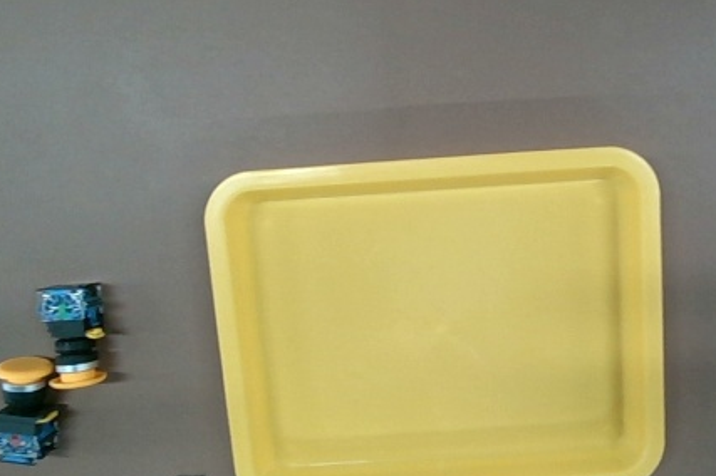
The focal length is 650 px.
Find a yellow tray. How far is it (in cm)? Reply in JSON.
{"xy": [438, 325], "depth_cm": 51.3}
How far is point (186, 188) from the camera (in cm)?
50.0
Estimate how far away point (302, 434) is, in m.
0.526
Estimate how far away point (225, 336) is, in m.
0.486
